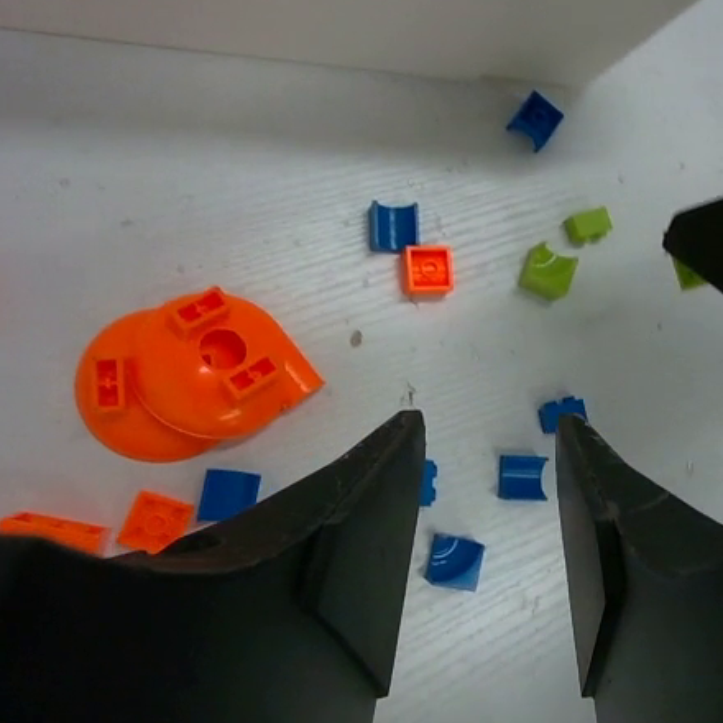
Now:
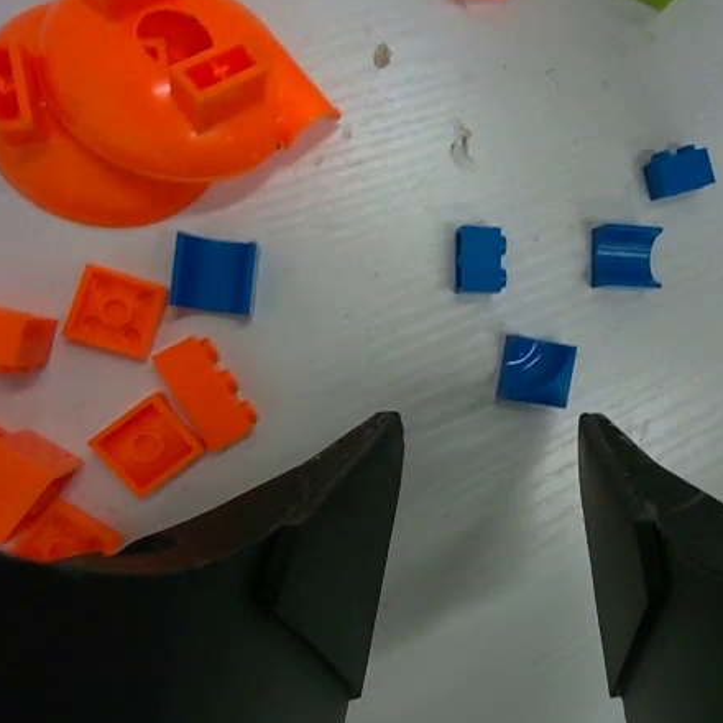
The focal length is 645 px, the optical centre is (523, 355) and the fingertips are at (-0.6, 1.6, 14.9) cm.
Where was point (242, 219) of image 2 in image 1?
[253, 457]
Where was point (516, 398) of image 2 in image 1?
[440, 583]
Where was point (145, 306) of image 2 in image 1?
[177, 520]
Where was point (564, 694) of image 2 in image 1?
out of view
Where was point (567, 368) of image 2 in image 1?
[478, 560]
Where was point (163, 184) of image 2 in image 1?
[202, 440]
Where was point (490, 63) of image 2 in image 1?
[431, 341]
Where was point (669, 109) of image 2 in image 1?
[558, 368]
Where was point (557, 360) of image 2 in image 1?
[470, 554]
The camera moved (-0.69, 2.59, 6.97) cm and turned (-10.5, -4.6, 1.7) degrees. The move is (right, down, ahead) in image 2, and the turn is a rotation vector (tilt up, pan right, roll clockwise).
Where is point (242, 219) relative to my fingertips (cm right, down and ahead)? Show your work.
Match in image 1: (253, 457)
Lens distortion: small
Without the rotation = (253, 457) rotated by (10.5, 4.6, -1.7) degrees = (316, 344)
Shift in y = 344 − 219 = 125 px
Pixels from centre = 344 − 355 = -11 px
Depth = (focal length × move down − pixels from centre × move ahead) / shift = (645 × 2.59 − (-11) × 6.97) / 125 = (1670.55 − (-76.67)) / 125 = 1747.22 / 125 = 14.0 cm
Right of the camera = (x − centre x) × depth / focal length = (242 − 523) × 14.0 / 645 = -6.1 cm
Down from the camera = (y − centre y) × depth / focal length = (219 − 355) × 14.0 / 645 = -3.0 cm
From the fingertips = (right, down, depth) − fingertips = (-6.1, -3.0, 14.0) − (-0.6, 1.6, 14.9) = (-5.5, -4.6, -0.9) cm
Would the fingertips close on that exact spot? no
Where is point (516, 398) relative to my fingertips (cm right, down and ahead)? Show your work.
Match in image 1: (440, 583)
Lens distortion: small
Without the rotation = (440, 583) rotated by (10.5, 4.6, -1.7) degrees = (500, 457)
Shift in y = 457 − 398 = 59 px
Pixels from centre = 457 − 355 = 102 px
Depth = (focal length × move down − pixels from centre × move ahead) / shift = (645 × 2.59 − 102 × 6.97) / 59 = (1670.55 − 710.94) / 59 = 959.61 / 59 = 16.3 cm
Right of the camera = (x − centre x) × depth / focal length = (516 − 523) × 16.3 / 645 = -0.2 cm
Down from the camera = (y − centre y) × depth / focal length = (398 − 355) × 16.3 / 645 = 1.1 cm
From the fingertips = (right, down, depth) − fingertips = (-0.2, 1.1, 16.3) − (-0.6, 1.6, 14.9) = (0.4, -0.5, 1.4) cm
Would the fingertips close on that exact spot? maybe
